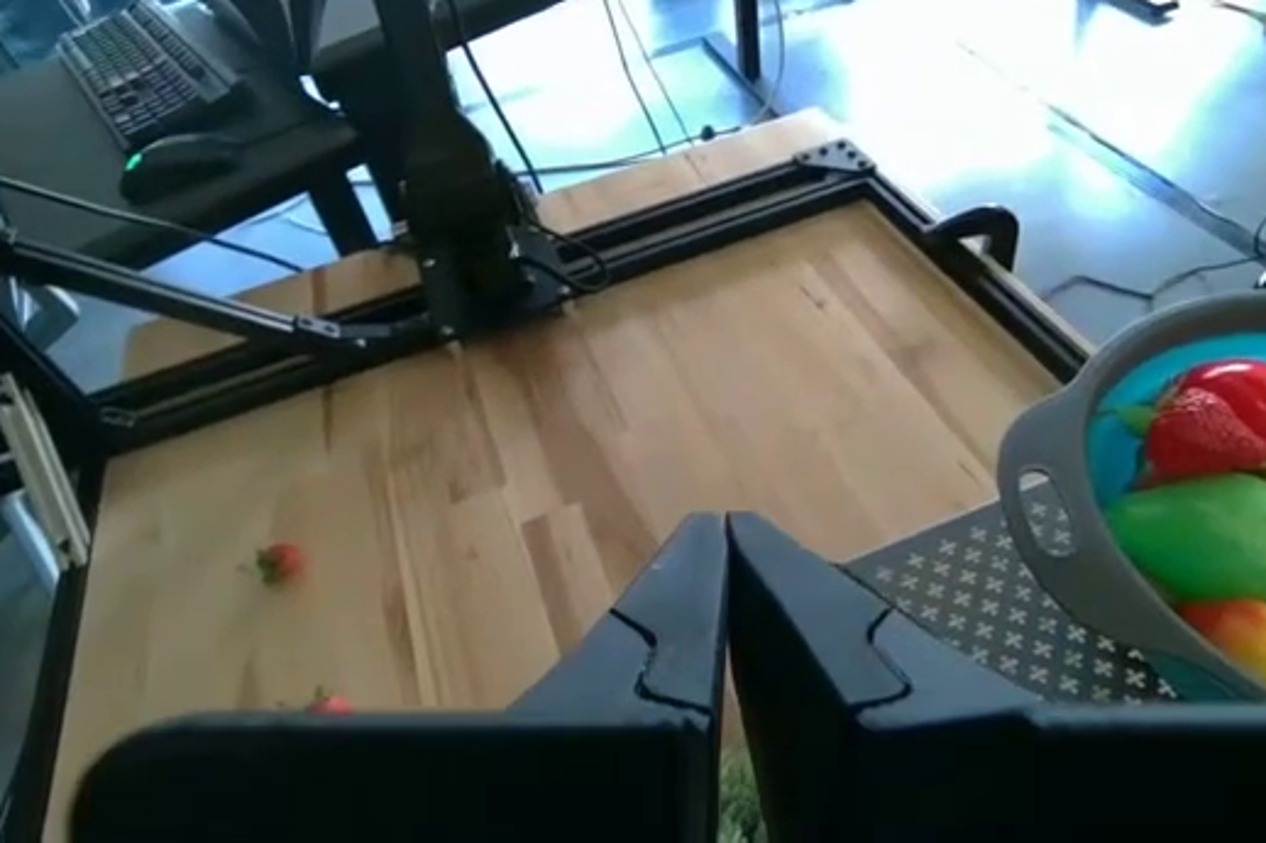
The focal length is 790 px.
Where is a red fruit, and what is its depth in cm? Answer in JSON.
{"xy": [1198, 443], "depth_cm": 28.8}
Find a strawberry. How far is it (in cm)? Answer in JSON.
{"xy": [282, 560], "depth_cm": 55.1}
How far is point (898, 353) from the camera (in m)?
0.63
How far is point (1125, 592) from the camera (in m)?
0.24
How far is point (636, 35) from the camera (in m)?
3.15
